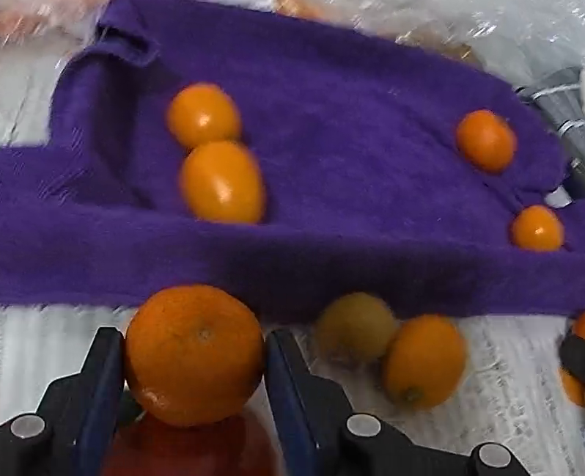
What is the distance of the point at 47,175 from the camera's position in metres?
0.125

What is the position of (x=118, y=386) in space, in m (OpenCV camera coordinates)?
(-0.041, 0.037, 0.100)

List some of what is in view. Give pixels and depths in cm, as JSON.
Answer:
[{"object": "orange mandarin", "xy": [193, 369], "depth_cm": 10.5}, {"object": "purple towel", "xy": [347, 83], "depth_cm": 31.2}]

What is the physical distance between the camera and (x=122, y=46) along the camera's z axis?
0.665 feet

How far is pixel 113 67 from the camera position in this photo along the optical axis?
191 millimetres

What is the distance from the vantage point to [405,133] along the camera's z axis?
290 millimetres

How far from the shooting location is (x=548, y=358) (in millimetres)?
206

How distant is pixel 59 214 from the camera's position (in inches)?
4.79

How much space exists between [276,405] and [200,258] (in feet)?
0.194

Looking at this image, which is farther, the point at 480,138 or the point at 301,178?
the point at 480,138

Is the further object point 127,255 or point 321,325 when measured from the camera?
point 321,325

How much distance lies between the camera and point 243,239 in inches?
5.60

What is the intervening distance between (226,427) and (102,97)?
5.63 inches

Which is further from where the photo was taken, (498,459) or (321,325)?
(321,325)

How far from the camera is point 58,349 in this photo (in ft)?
0.432

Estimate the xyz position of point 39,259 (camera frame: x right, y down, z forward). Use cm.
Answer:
(-7.9, 0.7, 12.7)

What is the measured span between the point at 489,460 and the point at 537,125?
33.1cm

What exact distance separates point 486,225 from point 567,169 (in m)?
0.116
